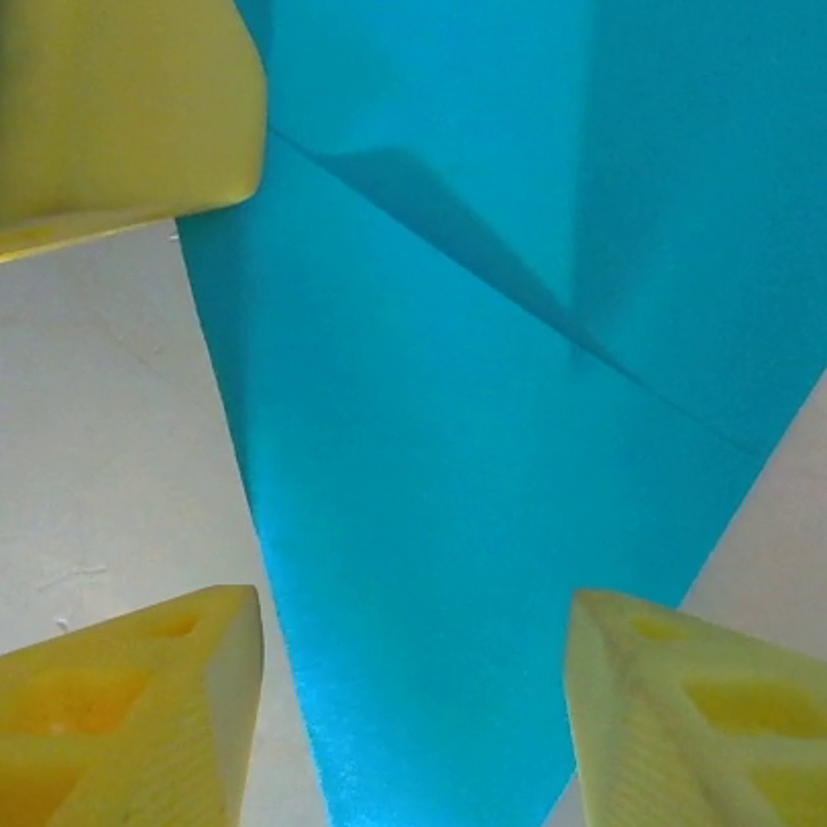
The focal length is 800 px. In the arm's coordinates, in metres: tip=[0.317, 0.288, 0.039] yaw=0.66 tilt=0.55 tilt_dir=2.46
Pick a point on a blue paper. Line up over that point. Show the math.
Blue paper: pixel (658, 96)
Spot straight below the gripper: (437, 577)
Gap right in the image ~ 0.032 m
Gap up in the image ~ 0.071 m
Image right, in the arm's axes = (cos(yaw), sin(yaw)) = (cos(0.66), sin(0.66)) = (0.790, 0.613)
Image up, in the arm's axes = (-sin(yaw), cos(yaw)) = (-0.613, 0.790)
Move = gap right * image right + gap up * image up = 0.032 * (0.790, 0.613) + 0.071 * (-0.613, 0.790) = (-0.018, 0.076) m
Goal = tip + move = (0.317, 0.288) + (-0.018, 0.076) = (0.299, 0.364) m
Length of the move = sqrt((-0.018)**2 + 0.076**2) = 0.078 m
Lined up already (within 0.02 m)? 0.078 >= 0.02, so no
